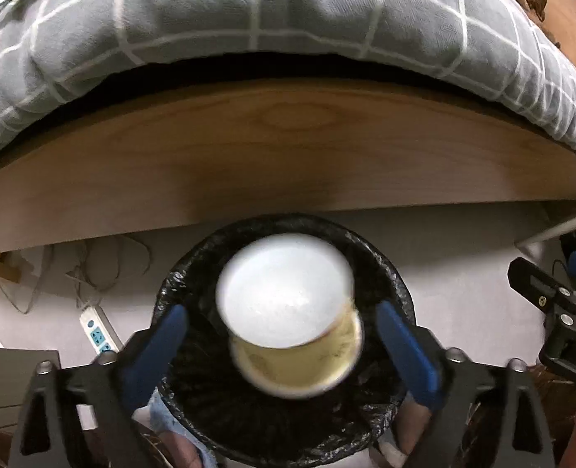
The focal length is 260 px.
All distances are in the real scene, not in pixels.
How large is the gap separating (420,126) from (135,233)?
57.7cm

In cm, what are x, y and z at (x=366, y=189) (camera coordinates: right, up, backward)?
(8.0, 4.6, -25.0)

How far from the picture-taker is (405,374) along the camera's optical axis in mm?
81

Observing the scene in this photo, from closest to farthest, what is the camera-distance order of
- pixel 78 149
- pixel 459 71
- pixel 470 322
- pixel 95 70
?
pixel 95 70, pixel 459 71, pixel 78 149, pixel 470 322

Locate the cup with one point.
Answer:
[291, 318]

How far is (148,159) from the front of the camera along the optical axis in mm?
154

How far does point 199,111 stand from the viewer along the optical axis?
127mm

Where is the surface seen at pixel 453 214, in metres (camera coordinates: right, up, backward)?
(0.453, 0.055, -0.589)

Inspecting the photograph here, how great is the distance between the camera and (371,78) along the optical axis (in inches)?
4.96

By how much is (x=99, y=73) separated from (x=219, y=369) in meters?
0.369

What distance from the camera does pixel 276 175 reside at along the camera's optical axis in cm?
20.7

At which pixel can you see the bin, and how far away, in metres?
(282, 433), 0.232 metres

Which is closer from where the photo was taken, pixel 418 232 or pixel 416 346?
pixel 416 346

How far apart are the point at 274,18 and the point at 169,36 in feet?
0.128

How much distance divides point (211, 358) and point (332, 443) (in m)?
0.198

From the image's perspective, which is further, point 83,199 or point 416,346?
point 83,199

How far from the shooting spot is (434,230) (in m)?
0.567

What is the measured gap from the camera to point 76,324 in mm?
420

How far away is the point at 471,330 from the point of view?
489 mm
